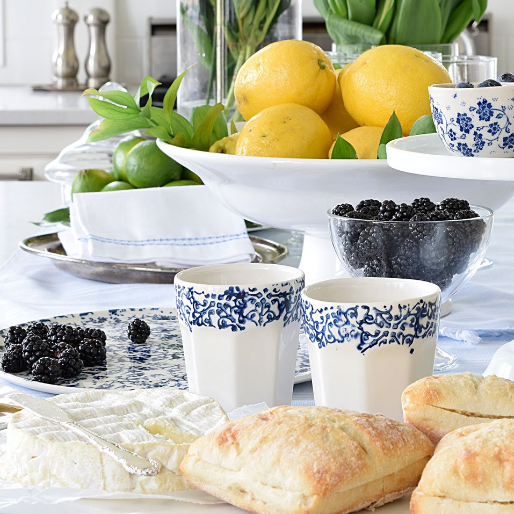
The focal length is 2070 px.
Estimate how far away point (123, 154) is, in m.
1.838
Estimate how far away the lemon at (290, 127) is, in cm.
151.4
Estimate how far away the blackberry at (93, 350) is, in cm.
141.0
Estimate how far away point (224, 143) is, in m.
1.583
